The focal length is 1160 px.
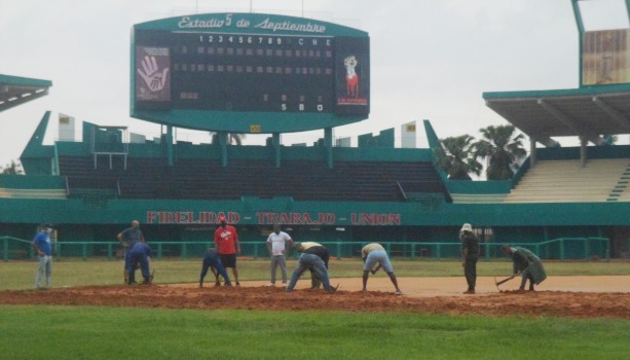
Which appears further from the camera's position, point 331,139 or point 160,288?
point 331,139

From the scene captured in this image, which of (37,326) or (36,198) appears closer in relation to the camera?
(37,326)

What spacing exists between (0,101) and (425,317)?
163 ft

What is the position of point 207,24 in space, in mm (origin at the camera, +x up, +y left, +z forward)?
(8536, 5916, 63656)

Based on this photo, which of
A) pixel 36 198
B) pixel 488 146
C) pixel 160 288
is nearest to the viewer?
pixel 160 288

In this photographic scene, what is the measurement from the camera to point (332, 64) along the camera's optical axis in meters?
65.4

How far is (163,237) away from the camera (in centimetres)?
6406

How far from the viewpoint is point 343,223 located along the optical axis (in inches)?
2514

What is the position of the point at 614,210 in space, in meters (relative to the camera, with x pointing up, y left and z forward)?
(-1.61, -15.91, 61.78)

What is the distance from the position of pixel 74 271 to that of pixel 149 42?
25.4 m

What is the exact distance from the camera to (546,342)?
1599 cm

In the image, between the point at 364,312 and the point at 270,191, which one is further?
the point at 270,191

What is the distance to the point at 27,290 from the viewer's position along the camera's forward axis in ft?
89.1

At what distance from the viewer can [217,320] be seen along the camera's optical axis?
18.6 meters

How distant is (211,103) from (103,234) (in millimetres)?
9321

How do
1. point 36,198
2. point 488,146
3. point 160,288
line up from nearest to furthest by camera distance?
1. point 160,288
2. point 36,198
3. point 488,146

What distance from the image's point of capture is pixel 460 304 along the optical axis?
22.3 m

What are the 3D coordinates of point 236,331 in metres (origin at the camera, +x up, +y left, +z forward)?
(-2.25, 1.16, 17.20)

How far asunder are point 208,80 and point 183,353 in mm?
50526

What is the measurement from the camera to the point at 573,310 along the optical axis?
20.8m

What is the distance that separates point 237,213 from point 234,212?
183 mm

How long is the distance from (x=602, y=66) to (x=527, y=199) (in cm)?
861

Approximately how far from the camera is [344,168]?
69.4 m
